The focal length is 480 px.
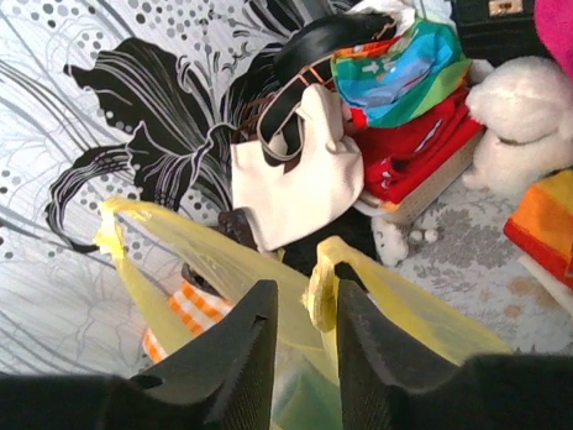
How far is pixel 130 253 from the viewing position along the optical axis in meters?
0.86

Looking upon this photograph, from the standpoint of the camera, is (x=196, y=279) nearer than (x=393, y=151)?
No

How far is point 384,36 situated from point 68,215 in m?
0.58

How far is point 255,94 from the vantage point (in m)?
0.92

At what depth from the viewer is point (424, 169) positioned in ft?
2.26

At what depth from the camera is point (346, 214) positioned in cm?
78.3

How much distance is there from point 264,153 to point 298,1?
30.6 centimetres

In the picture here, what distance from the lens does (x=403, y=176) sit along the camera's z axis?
0.69 metres

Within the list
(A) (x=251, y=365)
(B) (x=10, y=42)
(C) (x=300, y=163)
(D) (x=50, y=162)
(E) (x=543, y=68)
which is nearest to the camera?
(A) (x=251, y=365)

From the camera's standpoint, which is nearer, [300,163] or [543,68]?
[543,68]

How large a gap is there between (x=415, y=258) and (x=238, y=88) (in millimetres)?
442

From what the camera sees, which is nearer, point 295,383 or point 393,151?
point 295,383

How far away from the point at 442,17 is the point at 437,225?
328 millimetres

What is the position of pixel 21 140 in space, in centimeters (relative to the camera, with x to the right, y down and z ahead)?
(-37.5, -10.6, 69.1)

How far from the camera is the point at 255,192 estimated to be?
34.16 inches

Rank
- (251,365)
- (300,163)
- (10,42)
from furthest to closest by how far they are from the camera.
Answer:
(300,163)
(10,42)
(251,365)

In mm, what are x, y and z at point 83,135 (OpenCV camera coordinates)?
(-310, -121, 745)

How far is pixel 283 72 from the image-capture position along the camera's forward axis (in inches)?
32.61

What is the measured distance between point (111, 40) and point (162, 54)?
8.3cm

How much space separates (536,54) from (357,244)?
364 mm

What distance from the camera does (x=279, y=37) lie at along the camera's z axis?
0.92 metres

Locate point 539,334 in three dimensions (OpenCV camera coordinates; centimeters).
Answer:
(32.3, 15.2, 59.4)

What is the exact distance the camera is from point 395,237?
2.494 ft
